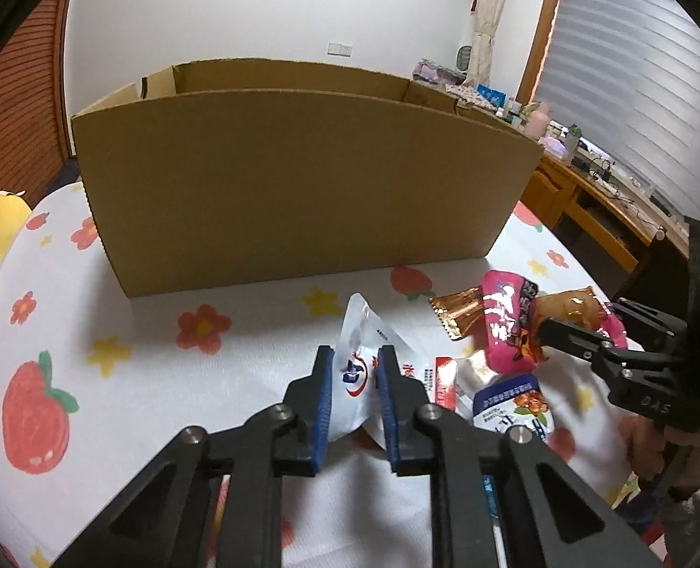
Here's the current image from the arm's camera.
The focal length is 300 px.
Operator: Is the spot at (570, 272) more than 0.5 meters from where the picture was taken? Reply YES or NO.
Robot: NO.
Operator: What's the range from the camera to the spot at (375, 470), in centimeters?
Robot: 11.8 centimeters.
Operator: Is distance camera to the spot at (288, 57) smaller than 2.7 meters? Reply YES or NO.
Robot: YES.
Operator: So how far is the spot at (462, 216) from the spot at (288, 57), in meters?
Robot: 1.985 meters.
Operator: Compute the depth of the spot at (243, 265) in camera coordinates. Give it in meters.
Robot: 0.172 meters.
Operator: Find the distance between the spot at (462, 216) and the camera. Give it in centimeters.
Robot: 20.5 centimeters.
